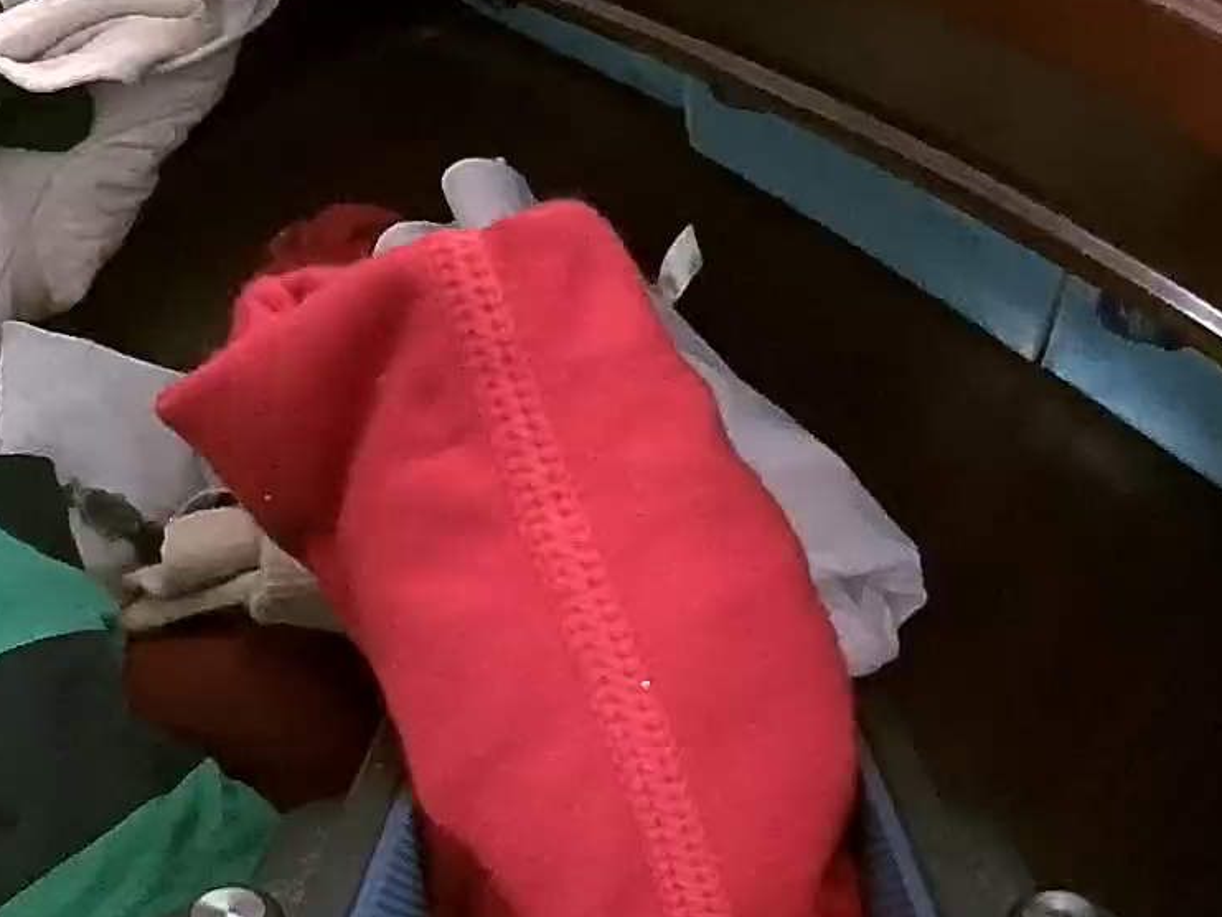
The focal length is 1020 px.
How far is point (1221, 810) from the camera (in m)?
0.187
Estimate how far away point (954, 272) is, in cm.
26.3
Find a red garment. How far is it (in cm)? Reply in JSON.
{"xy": [472, 427], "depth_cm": 9.4}
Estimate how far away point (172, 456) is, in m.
0.218
